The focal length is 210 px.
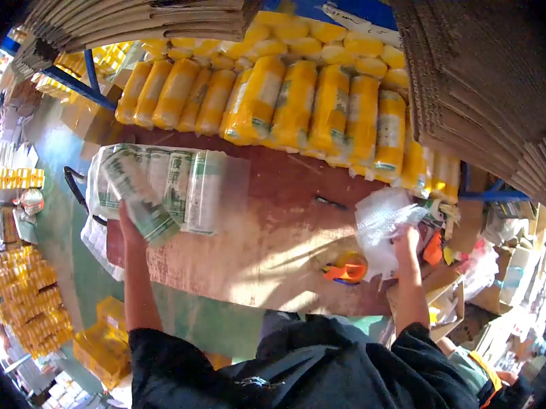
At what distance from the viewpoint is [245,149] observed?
0.729 meters

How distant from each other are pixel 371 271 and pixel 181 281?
738 millimetres

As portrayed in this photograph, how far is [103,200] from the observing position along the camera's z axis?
570 millimetres

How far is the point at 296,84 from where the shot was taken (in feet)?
1.580

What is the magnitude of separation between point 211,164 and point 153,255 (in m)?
0.475

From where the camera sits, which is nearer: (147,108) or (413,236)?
(413,236)

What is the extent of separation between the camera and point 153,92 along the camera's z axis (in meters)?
0.550

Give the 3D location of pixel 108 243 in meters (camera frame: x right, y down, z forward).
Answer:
(-0.747, 0.173, 0.729)

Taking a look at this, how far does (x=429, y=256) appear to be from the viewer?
0.712 metres

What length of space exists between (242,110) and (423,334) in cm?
66.8

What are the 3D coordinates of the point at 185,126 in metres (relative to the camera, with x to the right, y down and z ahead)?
(-0.309, -0.277, 0.661)

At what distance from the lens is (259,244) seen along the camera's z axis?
2.437 ft

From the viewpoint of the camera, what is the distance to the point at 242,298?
0.738 m

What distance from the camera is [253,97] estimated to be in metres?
0.490

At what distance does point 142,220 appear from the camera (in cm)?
39.2

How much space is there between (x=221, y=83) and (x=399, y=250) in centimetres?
78.2

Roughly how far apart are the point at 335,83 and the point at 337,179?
0.351m

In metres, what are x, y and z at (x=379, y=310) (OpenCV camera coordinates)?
(0.466, 0.470, 0.757)

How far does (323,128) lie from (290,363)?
52.3cm
